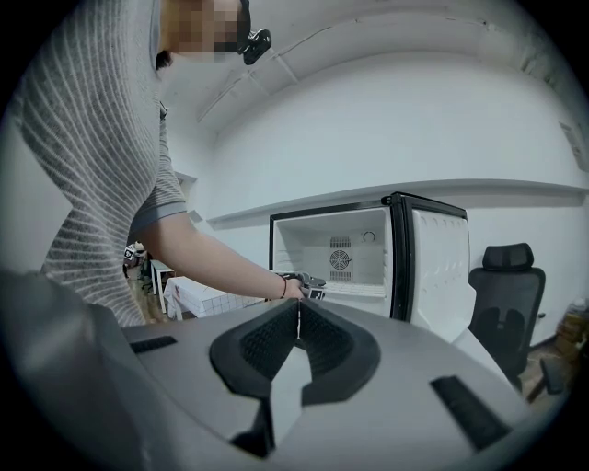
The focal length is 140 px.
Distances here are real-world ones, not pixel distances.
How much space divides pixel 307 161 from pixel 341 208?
926 mm

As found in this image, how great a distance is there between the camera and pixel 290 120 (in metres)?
1.27

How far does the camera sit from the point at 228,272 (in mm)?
233

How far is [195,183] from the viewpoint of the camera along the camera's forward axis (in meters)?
2.06

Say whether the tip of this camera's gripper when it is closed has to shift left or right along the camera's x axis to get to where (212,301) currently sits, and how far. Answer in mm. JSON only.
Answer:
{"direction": "left", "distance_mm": 622}

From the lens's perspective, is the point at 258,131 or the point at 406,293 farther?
the point at 258,131

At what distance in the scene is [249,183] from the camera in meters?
1.49

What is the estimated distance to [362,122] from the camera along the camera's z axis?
0.89 m

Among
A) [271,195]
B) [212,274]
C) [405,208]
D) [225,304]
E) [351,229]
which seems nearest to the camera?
[212,274]

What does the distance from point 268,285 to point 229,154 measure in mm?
2298

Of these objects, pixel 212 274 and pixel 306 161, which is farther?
pixel 306 161

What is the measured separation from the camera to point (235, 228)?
177.8cm

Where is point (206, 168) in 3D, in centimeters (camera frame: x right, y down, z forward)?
(-167.3, -120.1, 214.6)

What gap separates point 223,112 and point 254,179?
178.0cm

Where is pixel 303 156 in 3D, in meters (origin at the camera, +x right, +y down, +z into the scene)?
(0.052, -0.693, 1.149)

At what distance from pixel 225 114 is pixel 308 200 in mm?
2414

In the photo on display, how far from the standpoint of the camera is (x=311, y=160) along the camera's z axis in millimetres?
1104

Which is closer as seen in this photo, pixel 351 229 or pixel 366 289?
pixel 366 289

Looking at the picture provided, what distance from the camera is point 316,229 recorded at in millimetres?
602

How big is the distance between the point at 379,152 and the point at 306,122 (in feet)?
2.60

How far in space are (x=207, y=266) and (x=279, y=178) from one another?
47.34 inches

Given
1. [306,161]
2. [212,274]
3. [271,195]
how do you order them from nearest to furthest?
[212,274] < [306,161] < [271,195]

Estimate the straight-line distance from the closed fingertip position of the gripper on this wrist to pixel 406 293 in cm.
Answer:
29.4

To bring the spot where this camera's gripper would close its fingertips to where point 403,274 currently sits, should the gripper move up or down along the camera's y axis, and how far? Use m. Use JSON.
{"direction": "down", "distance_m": 0.037}

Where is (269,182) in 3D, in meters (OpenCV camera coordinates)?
(-0.285, -0.518, 1.332)

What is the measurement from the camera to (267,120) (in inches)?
58.10

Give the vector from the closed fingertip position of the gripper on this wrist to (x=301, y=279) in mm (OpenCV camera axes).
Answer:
(17, 67, 249)
